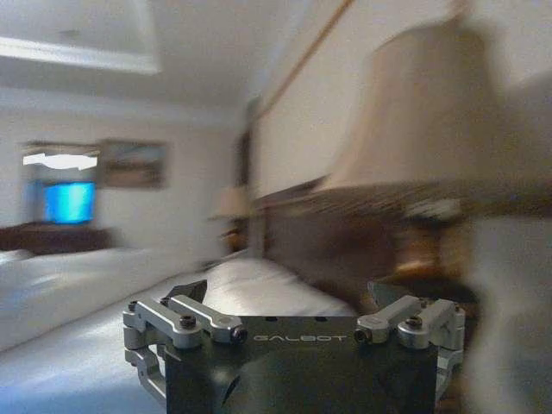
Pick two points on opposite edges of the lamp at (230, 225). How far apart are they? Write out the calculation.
True span ≈ 60.6 cm
Edges: (230, 187), (230, 251)
Span in the image = 251 - 187 = 64 px
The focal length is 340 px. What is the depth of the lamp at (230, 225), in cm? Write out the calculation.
Distance from the camera = focal length · true span / span in the image = 340 · 60.6 / 64 = 321.9 cm
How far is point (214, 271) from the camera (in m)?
2.505
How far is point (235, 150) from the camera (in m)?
4.562
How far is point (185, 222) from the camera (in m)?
4.355
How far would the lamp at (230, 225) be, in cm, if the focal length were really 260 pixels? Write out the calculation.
Distance from the camera = focal length · true span / span in the image = 260 · 60.6 / 64 = 246.2 cm
